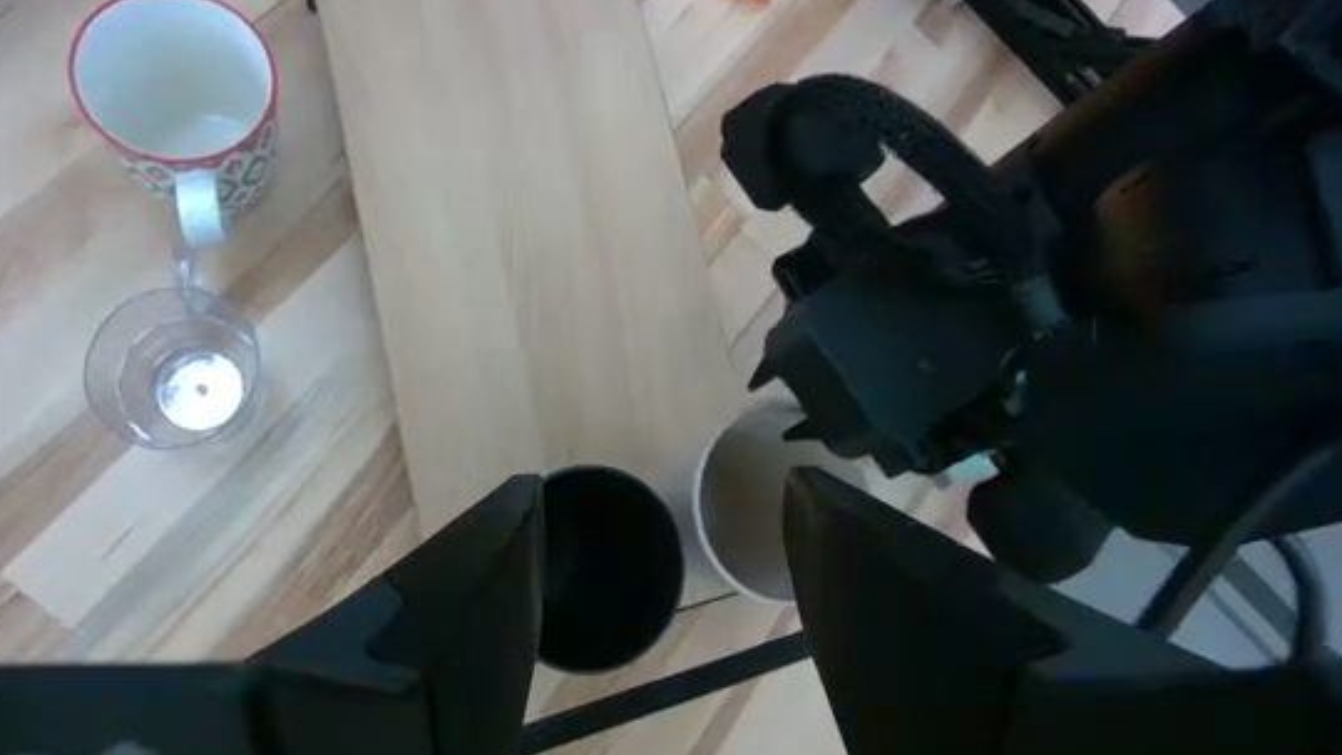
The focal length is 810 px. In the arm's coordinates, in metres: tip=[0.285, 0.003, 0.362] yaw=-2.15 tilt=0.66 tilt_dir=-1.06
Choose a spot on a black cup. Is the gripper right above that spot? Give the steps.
Black cup: at (610, 567)
Going straight down, the gripper lands at: (382, 541)
Gap right in the picture ≈ 0.078 m
Gap up in the picture ≈ -0.012 m
Picture right, in the arm's axes = (cos(yaw), sin(yaw)) = (cos(-2.15), sin(-2.15)) = (-0.547, -0.837)
Picture up, in the arm's axes = (-sin(yaw), cos(yaw)) = (0.837, -0.547)
Move = gap right * picture right + gap up * picture up = 0.078 * (-0.547, -0.837) + (-0.012) * (0.837, -0.547) = (-0.053, -0.059) m
Target = tip + move = (0.285, 0.003) + (-0.053, -0.059) = (0.232, -0.056) m
Distance to move = sqrt((-0.053)^2 + (-0.059)^2) = 0.079 m
Lined up (within 0.02 m)? 0.079 >= 0.02, so no
